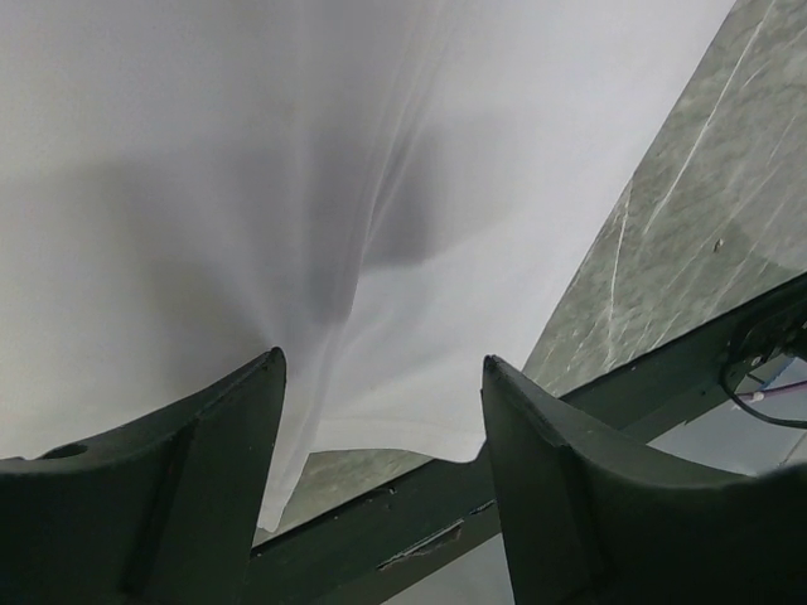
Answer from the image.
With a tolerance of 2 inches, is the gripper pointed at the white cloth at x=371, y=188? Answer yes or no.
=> Yes
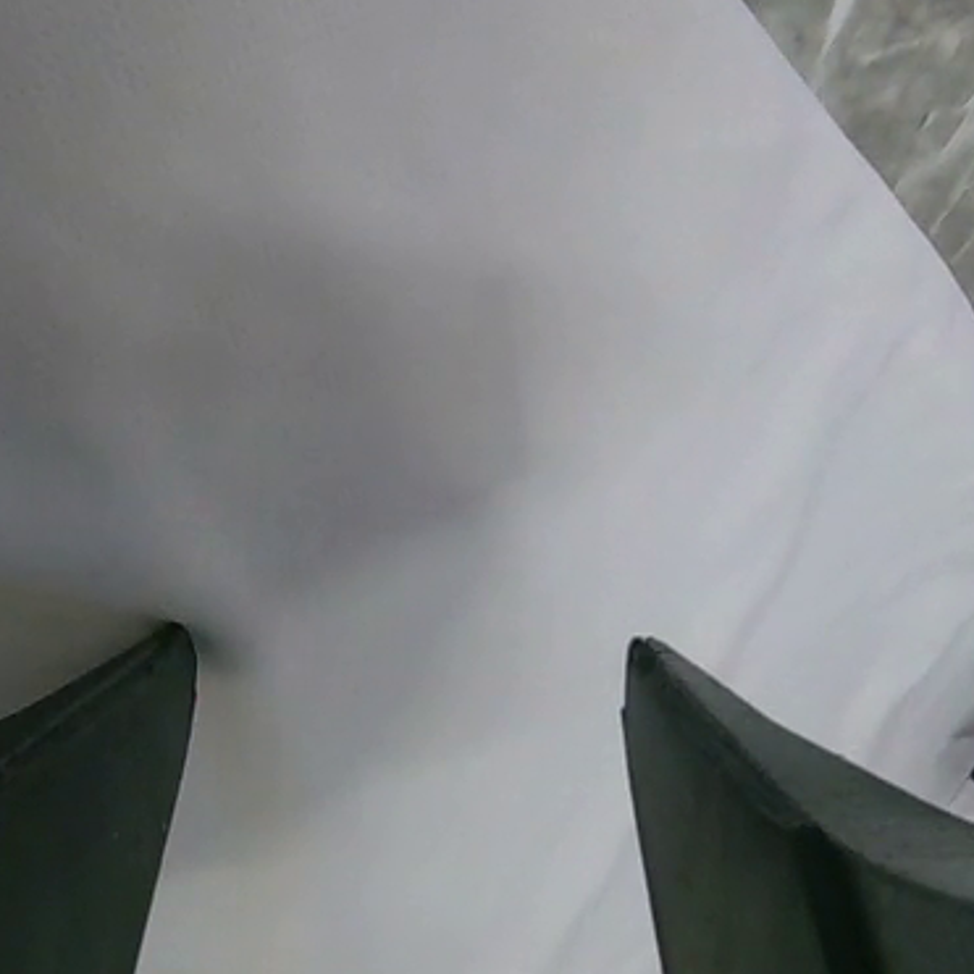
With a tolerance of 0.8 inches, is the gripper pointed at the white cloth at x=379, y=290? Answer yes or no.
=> No
